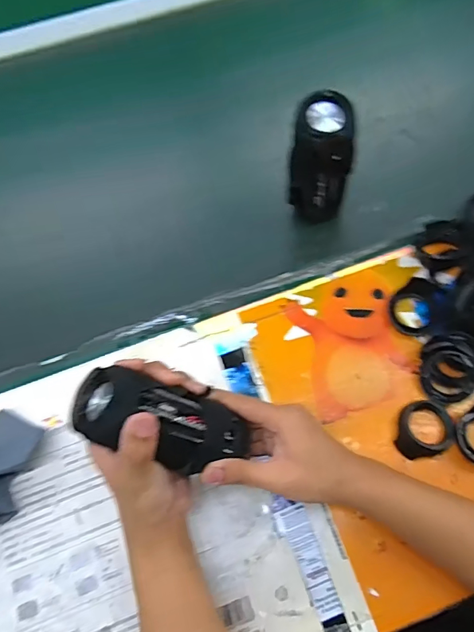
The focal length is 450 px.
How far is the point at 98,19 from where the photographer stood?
92.3 cm

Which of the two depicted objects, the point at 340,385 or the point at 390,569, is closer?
the point at 390,569

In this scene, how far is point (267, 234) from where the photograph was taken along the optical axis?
1050 mm

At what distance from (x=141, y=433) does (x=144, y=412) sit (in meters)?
0.016

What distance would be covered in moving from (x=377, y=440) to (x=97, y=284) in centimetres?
66.3

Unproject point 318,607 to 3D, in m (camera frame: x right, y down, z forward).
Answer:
(0.080, 0.284, 0.397)

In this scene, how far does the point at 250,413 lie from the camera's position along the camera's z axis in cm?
40.9

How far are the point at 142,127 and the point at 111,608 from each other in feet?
2.750

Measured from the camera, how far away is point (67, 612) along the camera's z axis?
424 mm

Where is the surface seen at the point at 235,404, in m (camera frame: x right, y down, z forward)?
(0.000, 0.085, 0.414)

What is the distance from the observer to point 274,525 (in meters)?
0.434

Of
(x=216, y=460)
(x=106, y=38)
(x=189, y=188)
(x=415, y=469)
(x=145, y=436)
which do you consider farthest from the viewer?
(x=189, y=188)

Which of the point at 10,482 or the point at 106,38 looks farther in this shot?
the point at 106,38

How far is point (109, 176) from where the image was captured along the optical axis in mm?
944

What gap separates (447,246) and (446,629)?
0.428 meters

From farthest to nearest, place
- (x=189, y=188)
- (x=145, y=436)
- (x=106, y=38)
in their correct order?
(x=189, y=188)
(x=106, y=38)
(x=145, y=436)

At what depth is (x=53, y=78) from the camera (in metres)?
0.868

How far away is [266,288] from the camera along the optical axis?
1.793ft

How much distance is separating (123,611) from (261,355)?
11.56 inches

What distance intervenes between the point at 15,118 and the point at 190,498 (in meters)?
0.722

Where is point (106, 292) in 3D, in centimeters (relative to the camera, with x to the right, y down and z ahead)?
(-25.2, -3.8, 94.2)

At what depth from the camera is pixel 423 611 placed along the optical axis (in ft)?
1.245

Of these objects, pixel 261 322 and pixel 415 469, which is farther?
pixel 261 322
